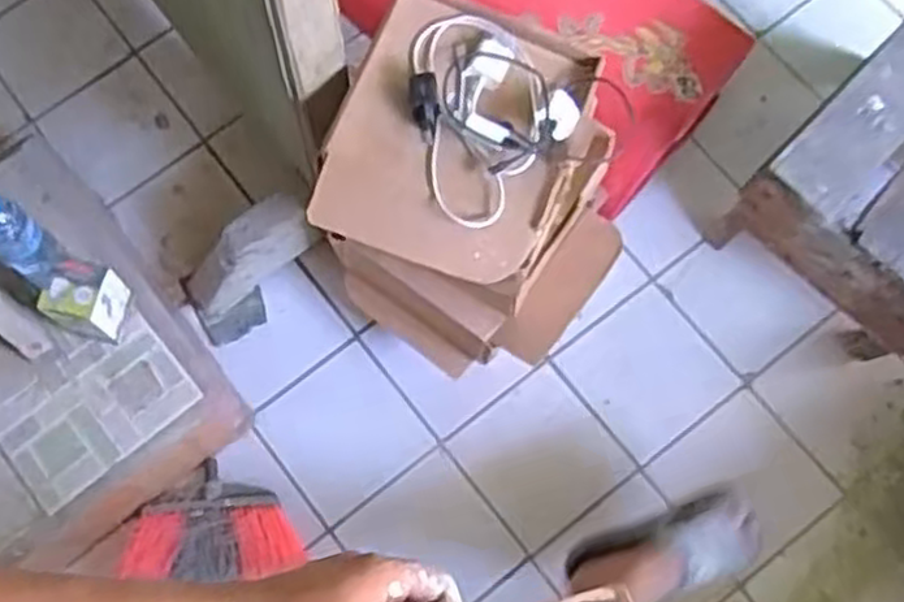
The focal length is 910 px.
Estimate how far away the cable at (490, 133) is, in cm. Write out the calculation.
Endpoints: (420, 30), (555, 157)
True size ~ 21.2 cm
Apparent size = sqrt((555 - 420)**2 + (157 - 30)**2) = 185 px
Distance from the camera = focal length * true size / apparent size = 910 * 21.2 / 185 = 104.3 cm
